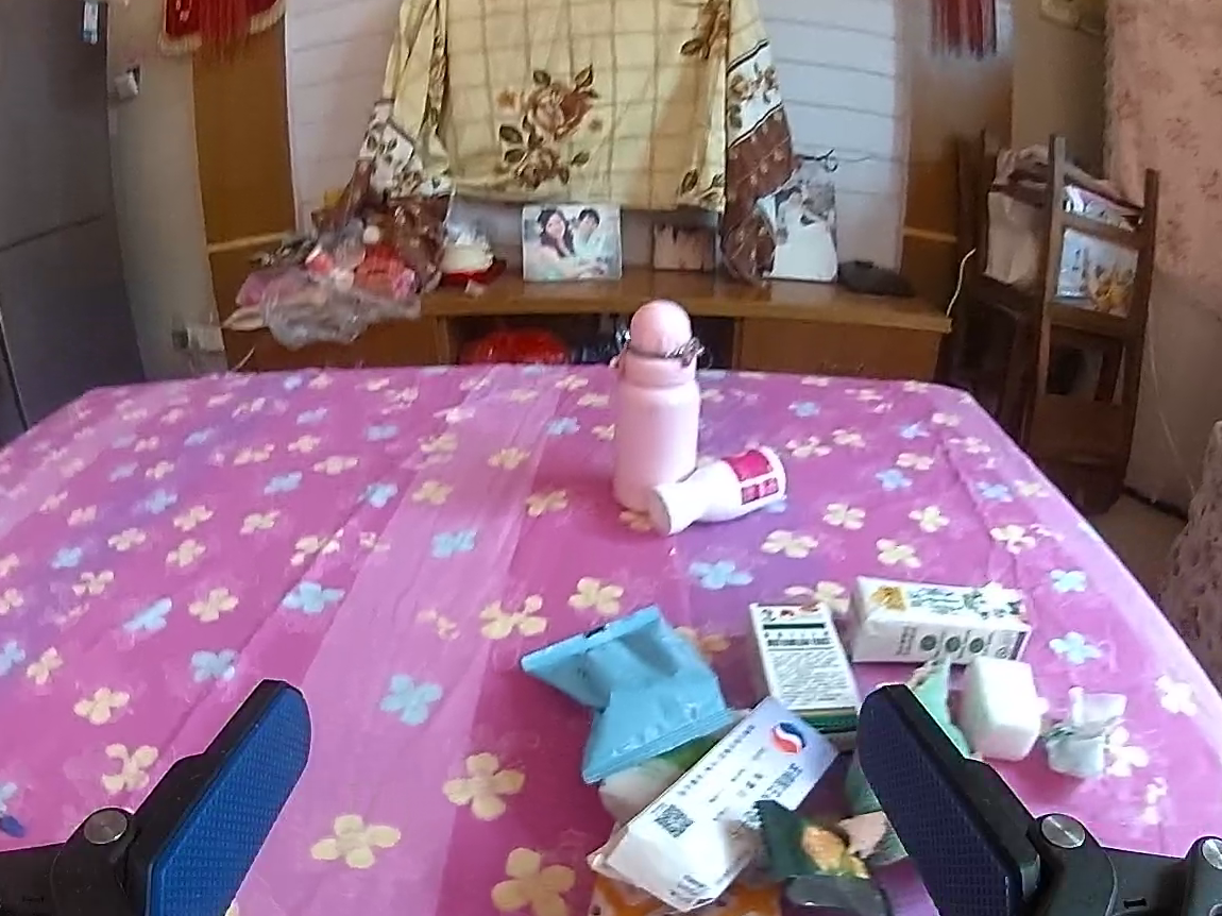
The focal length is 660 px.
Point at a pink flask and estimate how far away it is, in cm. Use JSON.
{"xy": [660, 353], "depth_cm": 47.5}
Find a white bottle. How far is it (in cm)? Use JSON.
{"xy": [743, 482], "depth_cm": 50.1}
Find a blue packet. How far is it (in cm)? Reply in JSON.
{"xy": [648, 689], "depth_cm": 30.1}
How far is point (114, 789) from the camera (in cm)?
28.1
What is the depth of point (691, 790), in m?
0.25
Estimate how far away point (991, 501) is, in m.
0.55
